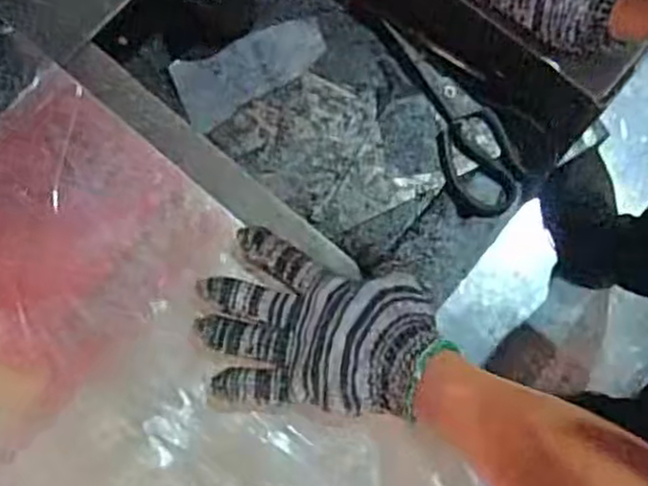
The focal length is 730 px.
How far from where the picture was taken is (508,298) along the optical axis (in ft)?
4.587

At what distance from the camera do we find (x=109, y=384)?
0.556 metres

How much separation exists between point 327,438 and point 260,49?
37.0 cm

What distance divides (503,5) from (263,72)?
0.231m

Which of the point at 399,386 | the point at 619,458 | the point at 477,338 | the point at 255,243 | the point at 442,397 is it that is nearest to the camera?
the point at 619,458

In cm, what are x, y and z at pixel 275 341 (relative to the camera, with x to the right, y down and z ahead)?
(-3.6, 7.3, 54.6)

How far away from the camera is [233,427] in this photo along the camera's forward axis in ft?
1.789

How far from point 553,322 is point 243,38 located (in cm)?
91.8

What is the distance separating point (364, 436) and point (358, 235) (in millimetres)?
190

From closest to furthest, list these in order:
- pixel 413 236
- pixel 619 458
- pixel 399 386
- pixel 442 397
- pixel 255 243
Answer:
pixel 619 458 < pixel 442 397 < pixel 399 386 < pixel 255 243 < pixel 413 236

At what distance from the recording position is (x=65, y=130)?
0.596m

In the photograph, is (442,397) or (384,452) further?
(384,452)

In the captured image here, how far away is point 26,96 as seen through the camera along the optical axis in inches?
23.88

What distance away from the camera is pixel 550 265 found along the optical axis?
1.400 meters

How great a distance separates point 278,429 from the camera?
0.547 metres

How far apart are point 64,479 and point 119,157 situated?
0.248 meters

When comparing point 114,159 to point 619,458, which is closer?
point 619,458

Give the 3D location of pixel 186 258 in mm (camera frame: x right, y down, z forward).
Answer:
(-108, 12, 577)

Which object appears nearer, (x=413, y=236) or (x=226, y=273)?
(x=226, y=273)

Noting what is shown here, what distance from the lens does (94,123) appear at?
59.6 cm

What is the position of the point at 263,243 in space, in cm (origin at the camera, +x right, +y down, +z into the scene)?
(-4.7, 0.0, 56.5)

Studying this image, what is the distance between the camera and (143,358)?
558 millimetres

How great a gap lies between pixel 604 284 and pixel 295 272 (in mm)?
985
